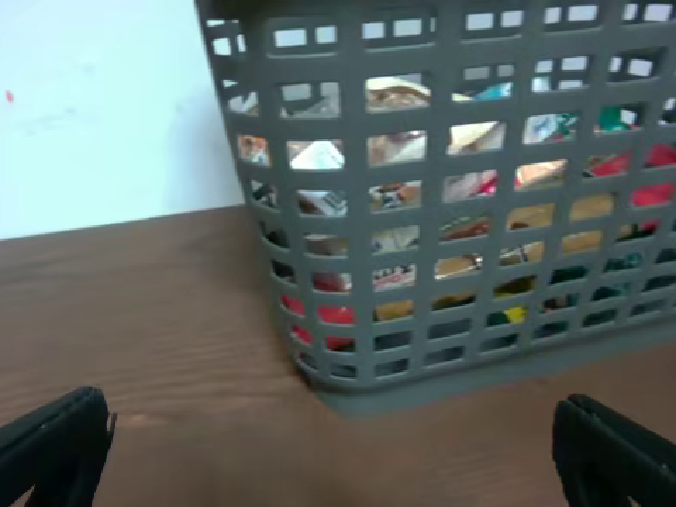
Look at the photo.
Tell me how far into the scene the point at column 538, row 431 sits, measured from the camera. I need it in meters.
It's roughly 0.289 meters from the lens.
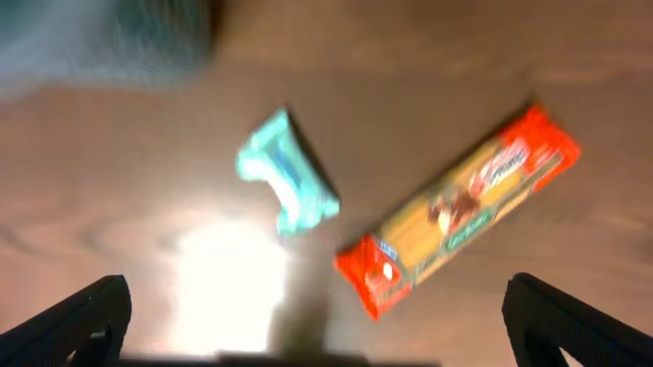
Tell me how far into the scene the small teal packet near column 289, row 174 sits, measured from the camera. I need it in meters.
It's roughly 0.359 meters from the lens.
